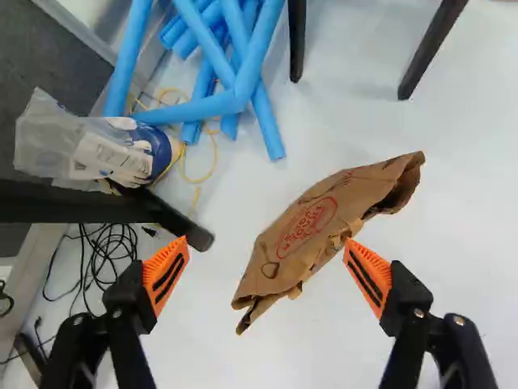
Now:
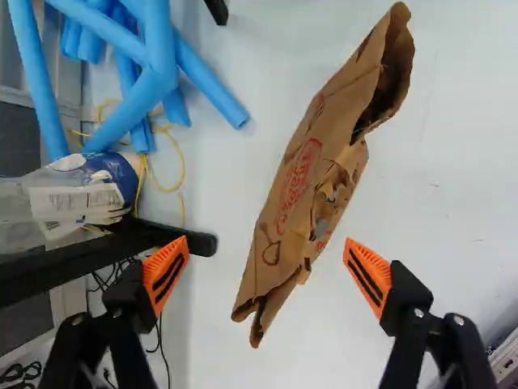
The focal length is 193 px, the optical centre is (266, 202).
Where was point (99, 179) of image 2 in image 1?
[141, 148]
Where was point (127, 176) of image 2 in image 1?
[164, 154]
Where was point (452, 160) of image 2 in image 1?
[422, 255]
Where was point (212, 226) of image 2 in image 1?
[214, 226]
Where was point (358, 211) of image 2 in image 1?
[339, 265]
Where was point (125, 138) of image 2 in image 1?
[175, 124]
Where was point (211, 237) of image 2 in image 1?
[210, 235]
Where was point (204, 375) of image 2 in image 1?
hidden
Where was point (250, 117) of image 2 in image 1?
[286, 156]
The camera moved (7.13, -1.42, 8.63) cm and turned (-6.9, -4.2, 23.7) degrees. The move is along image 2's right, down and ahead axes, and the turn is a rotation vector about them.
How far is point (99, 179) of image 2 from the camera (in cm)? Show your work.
Same point in image 1: (141, 148)
Lens distortion: small
Corrected for the turn = (141, 148) rotated by (6.9, 4.2, -23.7) degrees = (142, 178)
Shift in x = 142 − 99 = 43 px
Pixels from centre = 142 − 266 = -124 px
Depth = (focal length × move right − pixels from centre × move ahead) ÷ shift = (193 × 7.13 − (-124) × 8.63) ÷ 43 = (1376.09 − (-1070.12)) ÷ 43 = 2446.21 ÷ 43 = 56.9 cm
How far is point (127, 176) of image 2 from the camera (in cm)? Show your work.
Same point in image 1: (164, 154)
Lens distortion: small
Corrected for the turn = (164, 154) rotated by (6.9, 4.2, -23.7) degrees = (164, 174)
Shift in x = 164 − 127 = 37 px
Pixels from centre = 164 − 266 = -102 px
Depth = (focal length × move right − pixels from centre × move ahead) ÷ shift = (193 × 7.13 − (-102) × 8.63) ÷ 37 = (1376.09 − (-880.26)) ÷ 37 = 2256.35 ÷ 37 = 61.0 cm
